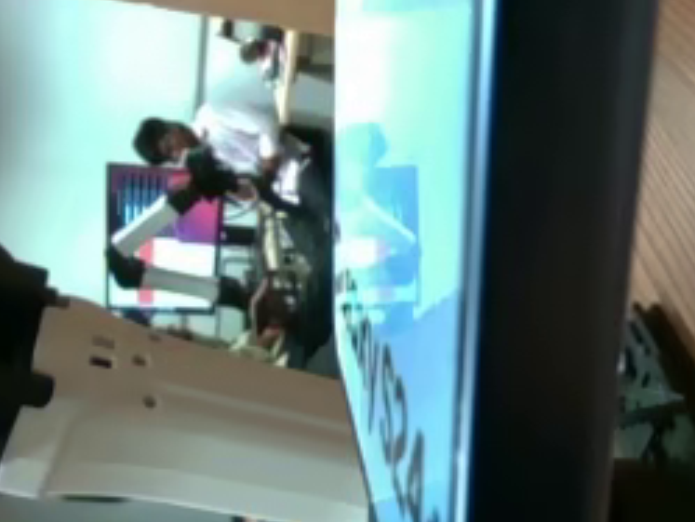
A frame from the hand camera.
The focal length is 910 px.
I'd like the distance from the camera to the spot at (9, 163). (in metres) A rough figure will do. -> 4.46 m
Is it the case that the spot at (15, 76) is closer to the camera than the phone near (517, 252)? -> No
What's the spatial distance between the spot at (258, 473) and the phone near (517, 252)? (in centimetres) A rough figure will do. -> 33 cm
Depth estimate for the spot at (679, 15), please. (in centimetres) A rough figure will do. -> 58 cm
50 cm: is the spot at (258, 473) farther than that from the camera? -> No
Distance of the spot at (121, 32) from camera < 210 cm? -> No
